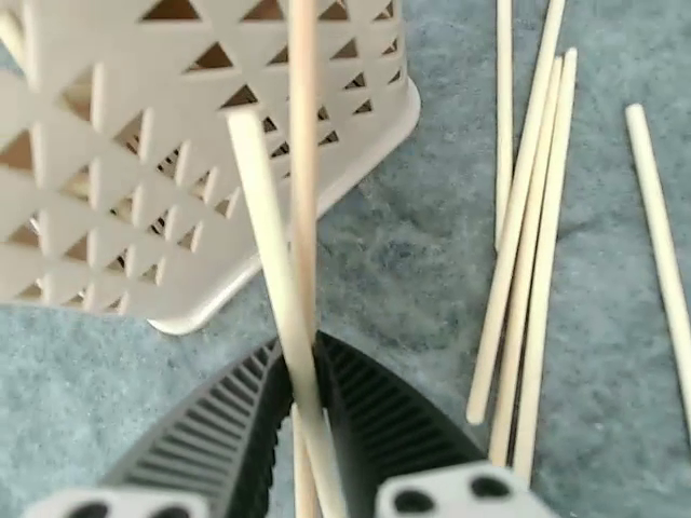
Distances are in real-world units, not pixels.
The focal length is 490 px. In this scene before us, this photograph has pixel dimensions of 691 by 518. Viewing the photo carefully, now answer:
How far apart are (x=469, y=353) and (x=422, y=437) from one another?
9.6 cm

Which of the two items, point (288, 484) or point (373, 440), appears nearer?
point (373, 440)

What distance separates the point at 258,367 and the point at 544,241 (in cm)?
11.9

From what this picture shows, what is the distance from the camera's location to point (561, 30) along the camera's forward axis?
0.179m

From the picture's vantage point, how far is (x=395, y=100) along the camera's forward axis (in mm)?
180

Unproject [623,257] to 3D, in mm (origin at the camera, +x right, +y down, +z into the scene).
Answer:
(101, 1, 172)

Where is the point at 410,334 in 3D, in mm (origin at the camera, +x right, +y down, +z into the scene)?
(28, 29, 179)

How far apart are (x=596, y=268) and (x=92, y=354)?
0.191 m

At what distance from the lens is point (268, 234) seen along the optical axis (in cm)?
11.0

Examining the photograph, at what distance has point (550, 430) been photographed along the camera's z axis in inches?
6.73

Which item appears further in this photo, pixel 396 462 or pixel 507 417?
pixel 507 417

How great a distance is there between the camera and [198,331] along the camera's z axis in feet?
0.630

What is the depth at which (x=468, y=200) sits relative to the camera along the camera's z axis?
183 millimetres

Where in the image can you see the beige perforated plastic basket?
[186, 272]

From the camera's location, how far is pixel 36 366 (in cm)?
19.6

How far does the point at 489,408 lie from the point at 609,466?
4.3 centimetres

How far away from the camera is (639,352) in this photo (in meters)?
0.170
